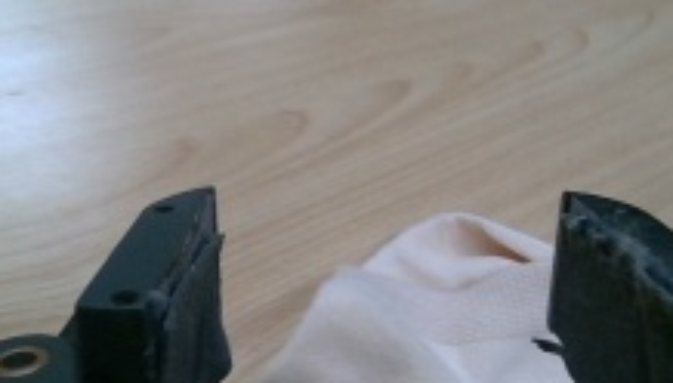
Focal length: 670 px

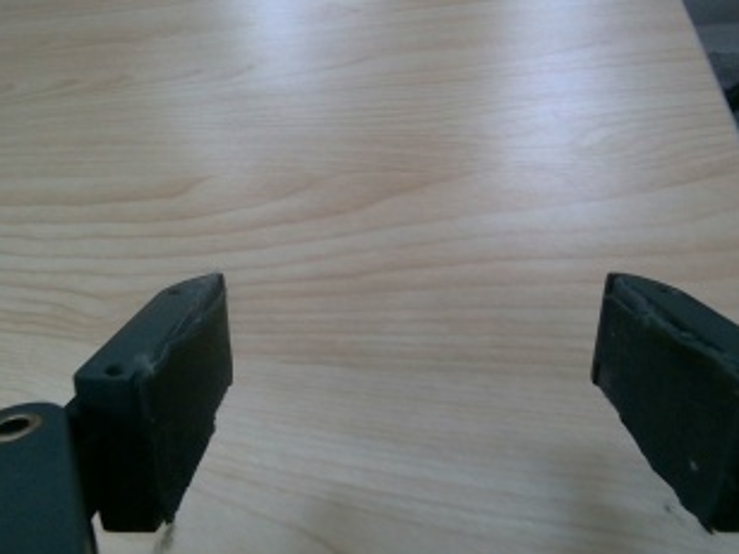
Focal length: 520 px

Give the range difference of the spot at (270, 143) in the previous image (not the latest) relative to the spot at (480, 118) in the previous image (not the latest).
Approximately -4 cm

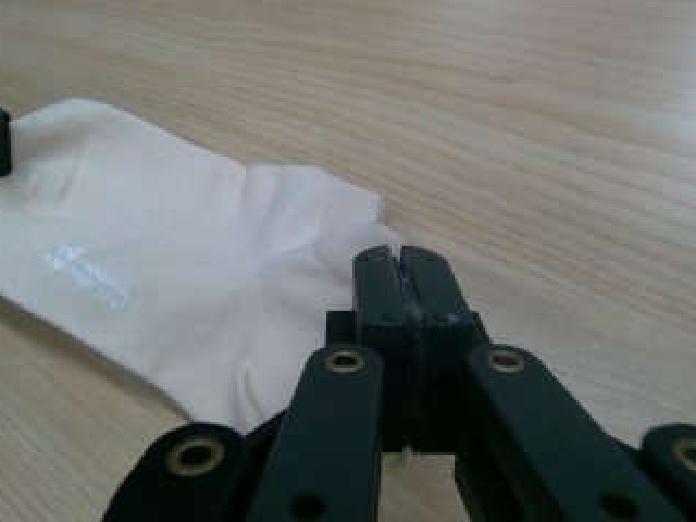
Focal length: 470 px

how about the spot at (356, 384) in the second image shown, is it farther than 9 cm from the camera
Yes

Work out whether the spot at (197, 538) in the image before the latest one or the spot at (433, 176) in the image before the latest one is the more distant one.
The spot at (433, 176) in the image before the latest one

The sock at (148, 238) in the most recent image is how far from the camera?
Approximately 17 cm

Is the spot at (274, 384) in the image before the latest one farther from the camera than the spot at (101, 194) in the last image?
No

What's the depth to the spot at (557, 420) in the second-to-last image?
Approximately 12 cm

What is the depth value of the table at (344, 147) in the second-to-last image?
Approximately 22 cm

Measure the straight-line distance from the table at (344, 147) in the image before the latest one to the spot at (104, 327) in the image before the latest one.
Approximately 11 cm

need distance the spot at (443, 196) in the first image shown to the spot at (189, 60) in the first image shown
Approximately 10 cm

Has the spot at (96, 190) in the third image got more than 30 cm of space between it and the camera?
No

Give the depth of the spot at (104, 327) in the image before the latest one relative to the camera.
Approximately 17 cm

